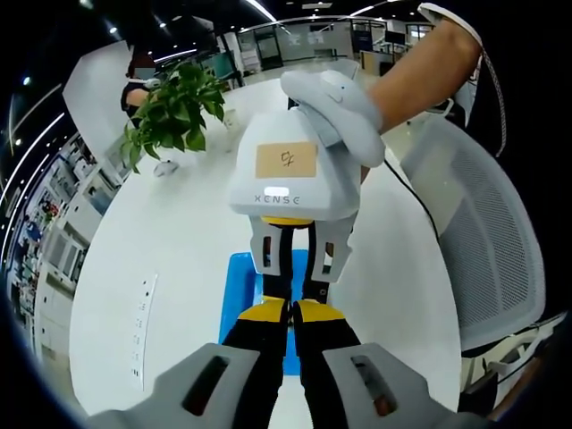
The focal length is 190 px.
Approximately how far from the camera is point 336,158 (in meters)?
0.080

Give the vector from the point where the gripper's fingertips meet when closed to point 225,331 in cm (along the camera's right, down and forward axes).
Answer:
(-8.9, 9.5, 9.0)

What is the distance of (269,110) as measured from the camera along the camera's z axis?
0.760 meters

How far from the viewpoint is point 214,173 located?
0.514m

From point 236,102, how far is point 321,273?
1201 mm

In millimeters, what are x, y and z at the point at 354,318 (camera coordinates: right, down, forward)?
(91, 148, 230)

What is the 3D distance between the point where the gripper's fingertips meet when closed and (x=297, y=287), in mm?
167

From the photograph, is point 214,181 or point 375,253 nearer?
point 375,253

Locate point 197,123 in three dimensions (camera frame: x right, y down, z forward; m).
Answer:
(-0.263, -0.258, 0.443)

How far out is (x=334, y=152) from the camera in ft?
0.260

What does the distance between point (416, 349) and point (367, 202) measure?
0.927 feet

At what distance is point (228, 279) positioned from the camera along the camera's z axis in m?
0.247

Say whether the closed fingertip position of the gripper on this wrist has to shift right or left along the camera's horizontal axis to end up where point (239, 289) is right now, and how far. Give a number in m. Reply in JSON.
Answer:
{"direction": "left", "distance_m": 0.081}

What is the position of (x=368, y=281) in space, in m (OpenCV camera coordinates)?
(0.120, 0.102, 0.259)

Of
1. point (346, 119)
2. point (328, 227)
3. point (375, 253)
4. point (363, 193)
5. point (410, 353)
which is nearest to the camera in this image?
point (346, 119)

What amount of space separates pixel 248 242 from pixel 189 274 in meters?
0.140

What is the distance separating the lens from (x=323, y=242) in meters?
0.145

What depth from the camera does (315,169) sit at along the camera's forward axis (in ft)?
0.241

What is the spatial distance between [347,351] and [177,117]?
519 mm

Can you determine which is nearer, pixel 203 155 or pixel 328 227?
pixel 328 227

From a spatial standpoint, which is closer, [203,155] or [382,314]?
[382,314]

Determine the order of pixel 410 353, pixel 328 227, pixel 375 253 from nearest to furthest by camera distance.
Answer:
1. pixel 328 227
2. pixel 410 353
3. pixel 375 253

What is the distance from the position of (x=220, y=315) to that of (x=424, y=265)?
34.7 cm

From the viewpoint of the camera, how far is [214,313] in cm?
26.8

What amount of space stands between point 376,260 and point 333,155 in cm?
25.2

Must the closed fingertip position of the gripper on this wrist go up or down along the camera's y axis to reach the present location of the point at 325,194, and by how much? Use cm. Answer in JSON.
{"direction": "up", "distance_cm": 6.7}

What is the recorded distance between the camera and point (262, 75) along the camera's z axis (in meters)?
4.025
